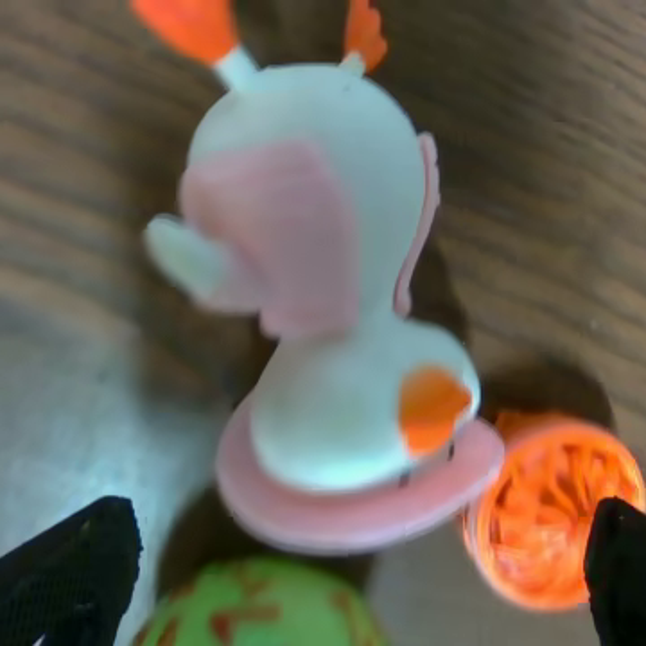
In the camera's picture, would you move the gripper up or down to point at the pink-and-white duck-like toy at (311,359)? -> up
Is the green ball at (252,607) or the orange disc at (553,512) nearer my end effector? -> green ball
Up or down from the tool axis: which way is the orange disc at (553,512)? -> down
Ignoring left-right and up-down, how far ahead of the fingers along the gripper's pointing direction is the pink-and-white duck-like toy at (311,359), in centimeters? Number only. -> 3.4
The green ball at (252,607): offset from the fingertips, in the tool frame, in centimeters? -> left by 2.2; down by 4.4; forward by 2.0
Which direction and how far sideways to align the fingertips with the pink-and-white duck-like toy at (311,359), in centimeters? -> left by 0.8
